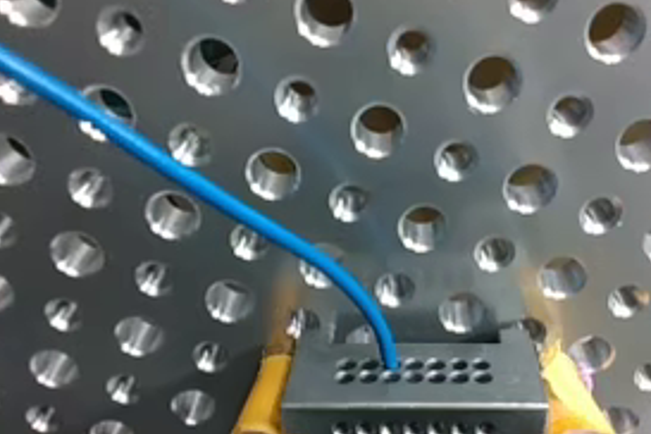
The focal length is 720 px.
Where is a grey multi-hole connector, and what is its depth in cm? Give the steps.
Pixel: (463, 394)
Endpoints: (289, 385), (542, 385)
Apparent span = 542 - 289 = 253 px
Real span ≈ 4.1 cm
Distance from the camera = focal length * real span / apparent span = 720 * 4.1 / 253 = 11.7 cm
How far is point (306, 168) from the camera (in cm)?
12.4
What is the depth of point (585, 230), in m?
0.131
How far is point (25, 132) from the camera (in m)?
0.120
